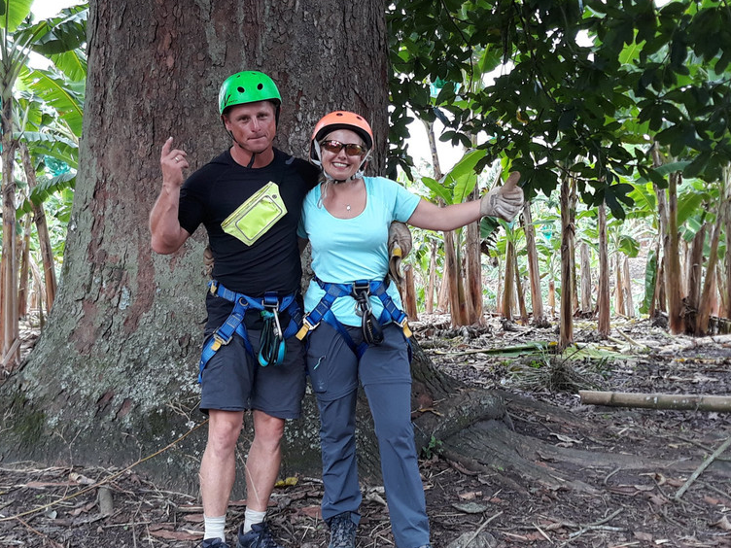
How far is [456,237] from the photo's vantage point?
14.5m

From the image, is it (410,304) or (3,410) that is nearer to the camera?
(3,410)

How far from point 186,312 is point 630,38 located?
3034 mm

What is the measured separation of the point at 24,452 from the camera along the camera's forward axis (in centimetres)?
364

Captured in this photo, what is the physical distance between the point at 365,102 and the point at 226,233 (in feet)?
4.84

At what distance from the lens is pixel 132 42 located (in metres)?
3.89

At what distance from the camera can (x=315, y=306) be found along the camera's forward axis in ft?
9.65

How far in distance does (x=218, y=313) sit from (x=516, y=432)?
2.13 meters

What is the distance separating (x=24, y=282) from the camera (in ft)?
55.6

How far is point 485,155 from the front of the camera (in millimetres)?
6679

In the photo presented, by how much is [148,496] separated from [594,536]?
1992 mm

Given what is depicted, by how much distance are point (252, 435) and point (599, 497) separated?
5.61ft

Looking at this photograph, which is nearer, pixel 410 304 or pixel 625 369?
pixel 625 369

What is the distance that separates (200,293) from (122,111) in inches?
44.5

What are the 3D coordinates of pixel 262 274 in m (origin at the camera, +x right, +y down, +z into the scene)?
(-0.42, 0.00, 2.95)

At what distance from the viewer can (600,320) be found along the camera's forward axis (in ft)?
37.5

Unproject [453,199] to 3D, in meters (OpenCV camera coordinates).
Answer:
(1.39, -1.19, 11.68)

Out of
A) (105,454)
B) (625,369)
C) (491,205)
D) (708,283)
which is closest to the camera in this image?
(491,205)

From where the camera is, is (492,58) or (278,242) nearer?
(278,242)

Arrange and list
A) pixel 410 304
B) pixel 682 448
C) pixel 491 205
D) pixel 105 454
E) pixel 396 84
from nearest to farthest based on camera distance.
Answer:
pixel 491 205 < pixel 105 454 < pixel 682 448 < pixel 396 84 < pixel 410 304

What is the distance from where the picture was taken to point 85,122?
411cm

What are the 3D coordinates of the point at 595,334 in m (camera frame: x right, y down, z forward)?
(3.56, 0.95, 11.57)

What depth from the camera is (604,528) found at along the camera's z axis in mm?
3264
